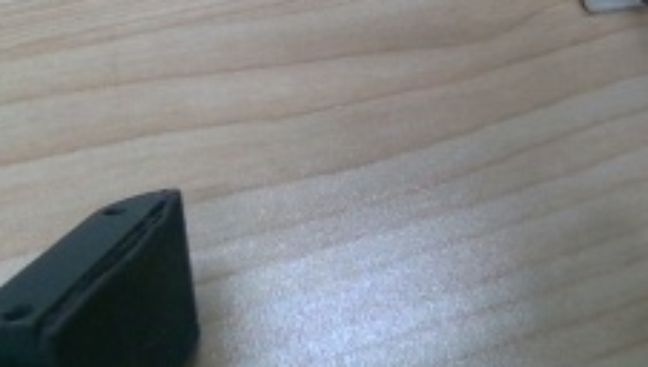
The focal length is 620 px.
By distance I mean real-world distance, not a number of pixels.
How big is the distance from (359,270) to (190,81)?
0.053 metres

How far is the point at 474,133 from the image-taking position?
11.7cm

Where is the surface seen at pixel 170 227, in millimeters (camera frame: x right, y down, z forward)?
(-20, 6, 88)

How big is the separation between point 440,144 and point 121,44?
0.225 ft

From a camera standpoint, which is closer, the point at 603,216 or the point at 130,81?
the point at 603,216

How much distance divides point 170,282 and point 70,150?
0.050 metres

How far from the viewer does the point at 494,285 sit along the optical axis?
0.102m

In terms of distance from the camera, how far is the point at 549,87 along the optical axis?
12.0 centimetres

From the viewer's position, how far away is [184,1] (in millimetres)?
140

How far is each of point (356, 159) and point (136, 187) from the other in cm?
4.0

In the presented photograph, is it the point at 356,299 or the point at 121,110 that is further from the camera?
the point at 121,110

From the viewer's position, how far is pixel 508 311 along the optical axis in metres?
0.100

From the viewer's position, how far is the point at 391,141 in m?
0.118

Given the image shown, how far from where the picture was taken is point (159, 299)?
0.083 meters

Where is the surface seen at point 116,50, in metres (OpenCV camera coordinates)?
(-0.041, -0.027, 0.135)

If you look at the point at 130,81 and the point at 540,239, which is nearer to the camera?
the point at 540,239

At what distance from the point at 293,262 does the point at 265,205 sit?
0.013 metres

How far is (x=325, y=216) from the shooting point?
11.2cm

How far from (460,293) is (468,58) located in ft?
0.164

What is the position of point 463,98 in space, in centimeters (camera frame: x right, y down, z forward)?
(2.7, -1.6, 12.1)

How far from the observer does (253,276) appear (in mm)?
108
